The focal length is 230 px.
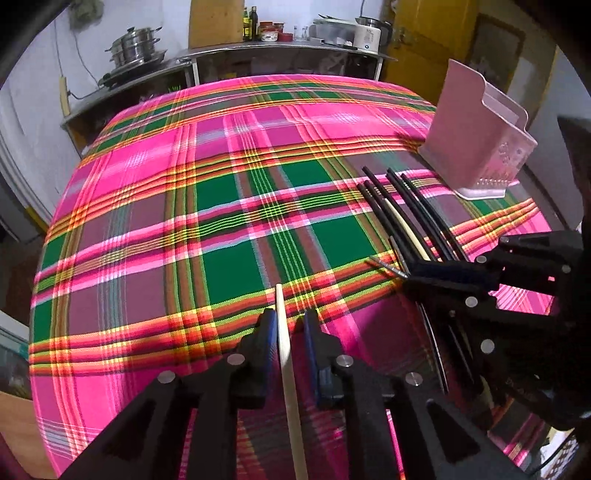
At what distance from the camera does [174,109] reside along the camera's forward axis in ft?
0.92

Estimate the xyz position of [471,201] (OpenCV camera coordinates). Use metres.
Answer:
(0.208, -0.066, 0.198)

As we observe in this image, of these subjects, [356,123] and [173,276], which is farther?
[356,123]

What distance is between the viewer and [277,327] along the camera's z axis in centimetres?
12.1

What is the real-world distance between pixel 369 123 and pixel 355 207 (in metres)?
0.18

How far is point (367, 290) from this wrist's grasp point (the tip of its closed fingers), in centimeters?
5.1

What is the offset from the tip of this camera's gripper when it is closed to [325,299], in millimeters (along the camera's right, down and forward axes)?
(20, -10, 5)

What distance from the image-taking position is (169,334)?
117 millimetres

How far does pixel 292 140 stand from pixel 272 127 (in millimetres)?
39

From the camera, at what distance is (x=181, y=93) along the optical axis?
0.33m

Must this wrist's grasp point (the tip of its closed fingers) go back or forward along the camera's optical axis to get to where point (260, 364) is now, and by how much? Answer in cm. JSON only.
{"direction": "back", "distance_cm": 5.3}

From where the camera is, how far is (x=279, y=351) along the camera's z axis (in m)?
0.12

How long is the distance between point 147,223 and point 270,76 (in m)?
0.44

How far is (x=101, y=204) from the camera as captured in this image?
0.540 feet

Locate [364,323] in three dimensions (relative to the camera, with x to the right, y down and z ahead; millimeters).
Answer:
(43, 40, 129)

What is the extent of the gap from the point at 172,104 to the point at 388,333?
1.487ft

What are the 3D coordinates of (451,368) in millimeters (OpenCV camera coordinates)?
(108, 75, 112)

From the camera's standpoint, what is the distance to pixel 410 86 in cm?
110.2

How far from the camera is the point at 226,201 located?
170 mm

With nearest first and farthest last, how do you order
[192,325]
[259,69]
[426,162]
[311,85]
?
[192,325]
[426,162]
[311,85]
[259,69]

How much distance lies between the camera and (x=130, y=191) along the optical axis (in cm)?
17.3

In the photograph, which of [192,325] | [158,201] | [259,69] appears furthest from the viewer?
[259,69]

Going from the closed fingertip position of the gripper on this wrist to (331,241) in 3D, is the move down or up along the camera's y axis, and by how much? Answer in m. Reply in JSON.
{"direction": "up", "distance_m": 0.047}

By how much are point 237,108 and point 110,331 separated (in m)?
0.31

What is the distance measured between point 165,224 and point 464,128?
30.3 centimetres

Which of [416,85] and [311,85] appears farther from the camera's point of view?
[416,85]

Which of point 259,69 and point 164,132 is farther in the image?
point 259,69
